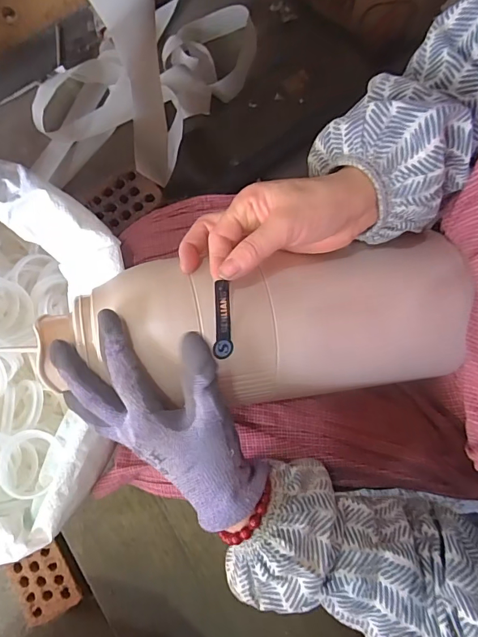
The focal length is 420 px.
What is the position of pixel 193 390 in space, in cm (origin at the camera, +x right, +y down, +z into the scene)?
(-2.9, 4.5, 25.7)

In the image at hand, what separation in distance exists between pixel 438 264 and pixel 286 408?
17.6cm

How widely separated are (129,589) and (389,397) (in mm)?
671

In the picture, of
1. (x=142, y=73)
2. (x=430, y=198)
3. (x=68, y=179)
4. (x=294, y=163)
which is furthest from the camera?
(x=68, y=179)

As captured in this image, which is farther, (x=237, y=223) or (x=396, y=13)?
(x=396, y=13)

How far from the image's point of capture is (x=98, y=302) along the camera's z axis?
310mm

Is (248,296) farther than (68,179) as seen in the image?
No

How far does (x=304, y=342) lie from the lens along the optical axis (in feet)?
1.020

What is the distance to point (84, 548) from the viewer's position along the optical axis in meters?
0.771

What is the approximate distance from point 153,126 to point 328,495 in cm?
48.6

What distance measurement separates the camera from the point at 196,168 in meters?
0.957

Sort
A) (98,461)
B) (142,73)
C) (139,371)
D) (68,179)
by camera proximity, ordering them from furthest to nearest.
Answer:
(68,179)
(142,73)
(98,461)
(139,371)

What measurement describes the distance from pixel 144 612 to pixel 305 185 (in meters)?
0.844

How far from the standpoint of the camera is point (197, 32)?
111.6cm

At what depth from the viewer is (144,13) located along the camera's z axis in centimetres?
39.0

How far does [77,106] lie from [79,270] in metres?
0.858

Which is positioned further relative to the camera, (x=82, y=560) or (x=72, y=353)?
(x=82, y=560)

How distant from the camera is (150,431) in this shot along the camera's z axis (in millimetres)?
264

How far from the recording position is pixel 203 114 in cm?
110.7

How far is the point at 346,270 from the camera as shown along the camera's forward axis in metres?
0.340

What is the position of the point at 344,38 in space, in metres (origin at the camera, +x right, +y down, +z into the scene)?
(0.273, -0.737, 1.164)

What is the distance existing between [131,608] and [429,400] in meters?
0.709

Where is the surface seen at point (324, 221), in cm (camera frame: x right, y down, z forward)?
(5.5, -6.2, 28.3)
